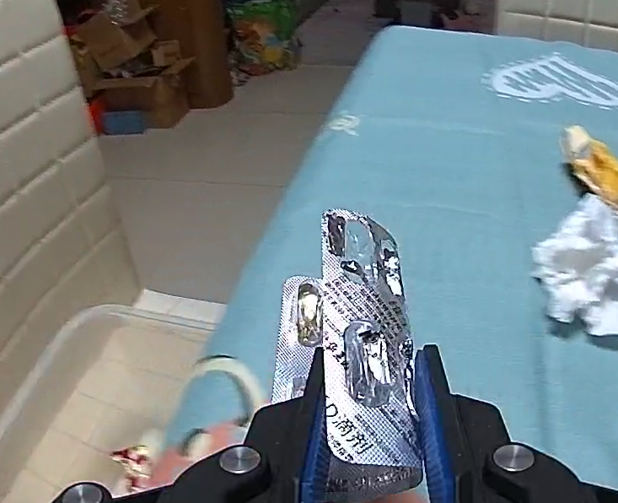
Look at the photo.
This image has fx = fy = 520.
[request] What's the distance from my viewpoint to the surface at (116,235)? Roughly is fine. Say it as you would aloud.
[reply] sixty-five centimetres
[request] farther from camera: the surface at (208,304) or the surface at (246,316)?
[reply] the surface at (208,304)
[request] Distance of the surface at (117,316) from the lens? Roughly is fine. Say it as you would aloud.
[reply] forty-seven centimetres
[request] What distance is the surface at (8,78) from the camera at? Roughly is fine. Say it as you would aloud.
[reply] forty-five centimetres
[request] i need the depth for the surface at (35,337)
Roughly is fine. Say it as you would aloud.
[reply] fifty-four centimetres
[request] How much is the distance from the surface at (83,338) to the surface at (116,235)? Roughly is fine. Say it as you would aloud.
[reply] twenty-one centimetres
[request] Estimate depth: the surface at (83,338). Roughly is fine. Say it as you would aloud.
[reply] forty-seven centimetres
